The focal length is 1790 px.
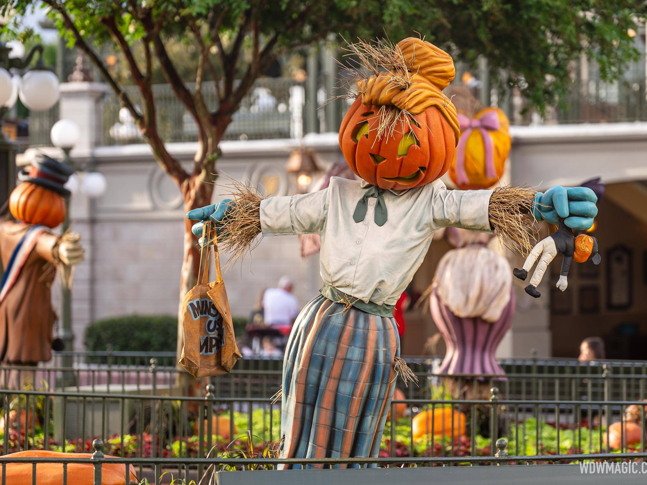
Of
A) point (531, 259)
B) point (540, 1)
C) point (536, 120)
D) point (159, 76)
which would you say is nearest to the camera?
point (531, 259)

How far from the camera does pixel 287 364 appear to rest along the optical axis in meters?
8.66

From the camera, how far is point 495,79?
17.0 meters

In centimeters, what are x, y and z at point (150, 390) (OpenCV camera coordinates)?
(-156, 133, 1614)

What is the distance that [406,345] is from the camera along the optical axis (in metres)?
35.1

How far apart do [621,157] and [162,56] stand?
13965 millimetres

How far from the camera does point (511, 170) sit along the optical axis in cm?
2870

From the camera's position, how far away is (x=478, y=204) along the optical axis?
26.7 ft

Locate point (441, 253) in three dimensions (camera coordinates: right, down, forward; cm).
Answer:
(244, 23, 3699)

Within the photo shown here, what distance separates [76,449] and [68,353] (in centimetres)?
549

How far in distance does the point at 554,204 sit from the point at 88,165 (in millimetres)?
25160

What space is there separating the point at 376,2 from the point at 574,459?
22.2 feet

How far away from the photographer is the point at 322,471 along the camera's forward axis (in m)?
7.20

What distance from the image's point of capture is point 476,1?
14205 millimetres

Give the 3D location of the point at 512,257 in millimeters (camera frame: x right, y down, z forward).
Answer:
(2674, 219, 25334)

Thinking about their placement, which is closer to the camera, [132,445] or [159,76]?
[132,445]

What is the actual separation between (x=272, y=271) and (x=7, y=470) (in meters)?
21.9

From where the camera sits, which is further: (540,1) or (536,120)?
(536,120)

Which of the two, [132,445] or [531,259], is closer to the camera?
[531,259]

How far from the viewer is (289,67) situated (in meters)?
39.6

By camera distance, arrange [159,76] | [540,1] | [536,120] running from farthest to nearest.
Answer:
[159,76] > [536,120] > [540,1]

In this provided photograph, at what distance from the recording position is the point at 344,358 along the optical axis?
8321 millimetres

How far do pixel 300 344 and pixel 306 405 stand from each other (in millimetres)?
297
